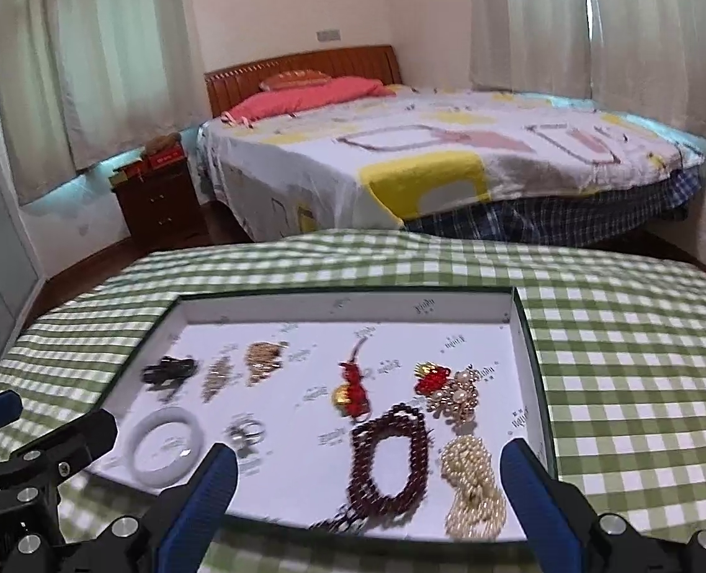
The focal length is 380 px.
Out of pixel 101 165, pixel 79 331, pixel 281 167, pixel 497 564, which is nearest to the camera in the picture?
pixel 497 564

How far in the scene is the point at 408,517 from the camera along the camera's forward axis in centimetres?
17.6

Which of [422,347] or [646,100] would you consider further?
[646,100]

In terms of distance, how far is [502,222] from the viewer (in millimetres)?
598

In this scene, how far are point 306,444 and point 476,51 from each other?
2185mm

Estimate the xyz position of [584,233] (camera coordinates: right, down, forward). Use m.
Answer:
(0.537, -0.145, 0.769)

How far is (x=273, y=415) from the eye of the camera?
25.5 cm

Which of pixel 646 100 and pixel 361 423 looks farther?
pixel 646 100

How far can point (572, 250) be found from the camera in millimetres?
437

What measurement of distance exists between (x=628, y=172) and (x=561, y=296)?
2.484 feet

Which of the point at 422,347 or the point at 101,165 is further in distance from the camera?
the point at 101,165

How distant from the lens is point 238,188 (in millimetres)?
1300

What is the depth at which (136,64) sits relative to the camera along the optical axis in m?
1.722

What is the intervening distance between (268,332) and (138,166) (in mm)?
1999

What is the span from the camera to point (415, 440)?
20.9 centimetres

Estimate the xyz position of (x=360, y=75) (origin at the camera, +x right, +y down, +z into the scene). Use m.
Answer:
(0.042, -1.527, 2.435)

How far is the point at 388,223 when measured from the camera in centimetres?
52.3

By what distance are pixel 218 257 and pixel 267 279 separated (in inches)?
4.48

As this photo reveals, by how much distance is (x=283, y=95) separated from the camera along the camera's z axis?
190.9 cm

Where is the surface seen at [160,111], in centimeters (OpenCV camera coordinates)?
(-115.1, -111.0, 192.7)

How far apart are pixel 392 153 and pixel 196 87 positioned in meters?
1.948

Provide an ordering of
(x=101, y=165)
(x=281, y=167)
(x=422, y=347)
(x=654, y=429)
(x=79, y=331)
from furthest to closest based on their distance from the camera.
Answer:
(x=101, y=165), (x=281, y=167), (x=79, y=331), (x=422, y=347), (x=654, y=429)

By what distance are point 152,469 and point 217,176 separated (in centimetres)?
172.3
